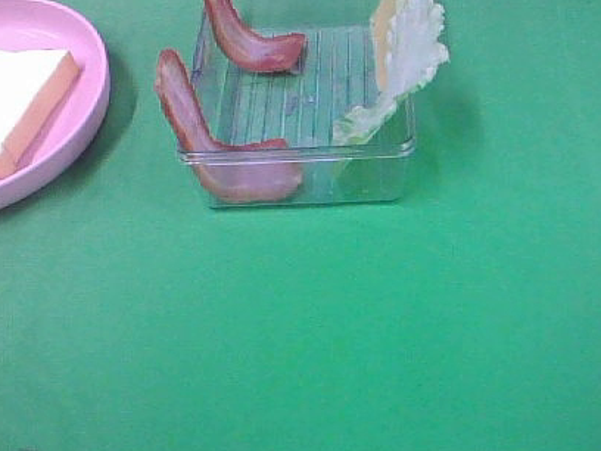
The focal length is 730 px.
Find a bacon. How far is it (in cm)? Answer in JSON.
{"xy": [257, 53], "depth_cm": 50.9}
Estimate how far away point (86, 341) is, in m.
0.397
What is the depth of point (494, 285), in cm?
39.5
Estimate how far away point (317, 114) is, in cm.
48.2
